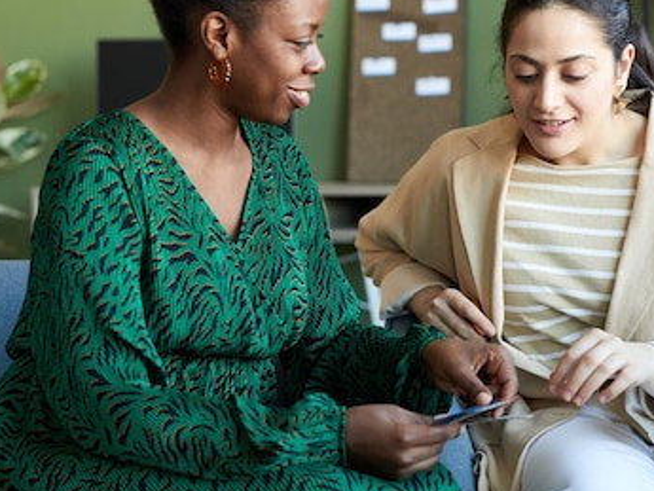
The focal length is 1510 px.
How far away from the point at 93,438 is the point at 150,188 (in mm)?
299

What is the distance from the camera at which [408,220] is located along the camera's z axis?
2.21m

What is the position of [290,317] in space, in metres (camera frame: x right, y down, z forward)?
(-0.05, 0.09, 1.90)

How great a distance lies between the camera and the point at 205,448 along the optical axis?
1.65 m

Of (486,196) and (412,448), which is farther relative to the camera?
(486,196)

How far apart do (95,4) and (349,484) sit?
4342mm

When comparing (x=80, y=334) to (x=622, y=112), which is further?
(x=622, y=112)

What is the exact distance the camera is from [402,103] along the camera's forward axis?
5.27 m

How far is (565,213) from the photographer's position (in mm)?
2032

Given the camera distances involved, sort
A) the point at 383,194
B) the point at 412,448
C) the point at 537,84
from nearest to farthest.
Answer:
the point at 412,448, the point at 537,84, the point at 383,194

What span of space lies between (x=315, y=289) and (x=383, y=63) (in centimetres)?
336

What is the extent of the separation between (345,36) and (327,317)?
11.5 feet

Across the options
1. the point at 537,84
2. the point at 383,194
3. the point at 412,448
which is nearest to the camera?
the point at 412,448

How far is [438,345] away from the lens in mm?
1862

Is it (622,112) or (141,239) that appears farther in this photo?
(622,112)

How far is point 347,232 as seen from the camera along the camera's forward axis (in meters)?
5.09

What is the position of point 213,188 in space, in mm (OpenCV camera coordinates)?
(-141, -71, 1872)

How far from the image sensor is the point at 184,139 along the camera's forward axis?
6.12ft

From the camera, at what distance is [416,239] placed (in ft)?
7.21

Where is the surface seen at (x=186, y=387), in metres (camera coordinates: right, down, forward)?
(-0.17, 0.17, 1.79)

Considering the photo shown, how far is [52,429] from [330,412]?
0.34 m

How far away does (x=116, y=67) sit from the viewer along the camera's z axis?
5.37m

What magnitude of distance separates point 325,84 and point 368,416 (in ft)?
12.6
